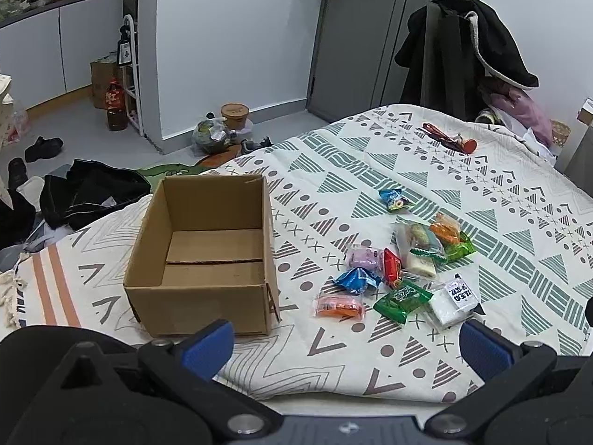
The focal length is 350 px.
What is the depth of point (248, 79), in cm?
153.9
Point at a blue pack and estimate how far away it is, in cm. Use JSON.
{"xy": [356, 280], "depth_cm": 43.6}
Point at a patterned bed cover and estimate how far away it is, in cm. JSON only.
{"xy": [514, 218], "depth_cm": 63.3}
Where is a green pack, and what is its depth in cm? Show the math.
Location: (401, 300)
Endpoints: (386, 317), (418, 287)
Apparent size = √((418 − 386)² + (317 − 287)²) = 44 px
Actual size ≈ 5.5 cm
Depth = focal length × actual size ÷ apparent size = 350 × 5.5 ÷ 44 = 43.8 cm
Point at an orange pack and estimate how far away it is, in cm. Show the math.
Location: (339, 306)
Endpoints: (315, 305), (365, 307)
Apparent size = √((365 − 315)² + (307 − 305)²) = 50 px
Actual size ≈ 6.0 cm
Depth = focal length × actual size ÷ apparent size = 350 × 6.0 ÷ 50 = 42.0 cm
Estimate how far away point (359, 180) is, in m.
0.655
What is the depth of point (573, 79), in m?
0.985
